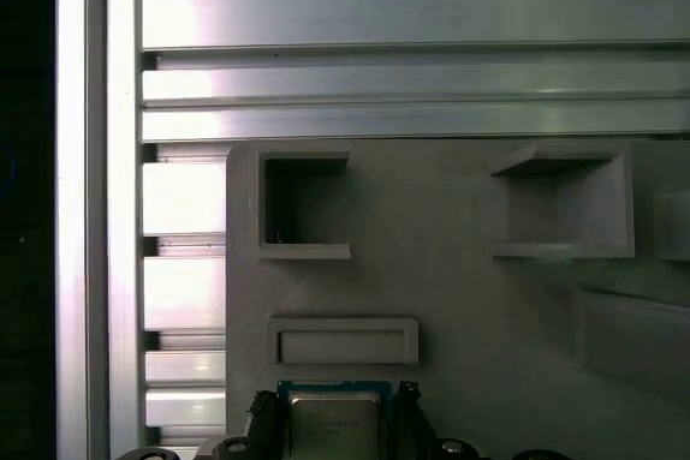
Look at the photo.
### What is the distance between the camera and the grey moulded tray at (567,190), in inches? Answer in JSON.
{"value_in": 7.2}

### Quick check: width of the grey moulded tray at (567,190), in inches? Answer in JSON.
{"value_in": 1.8}

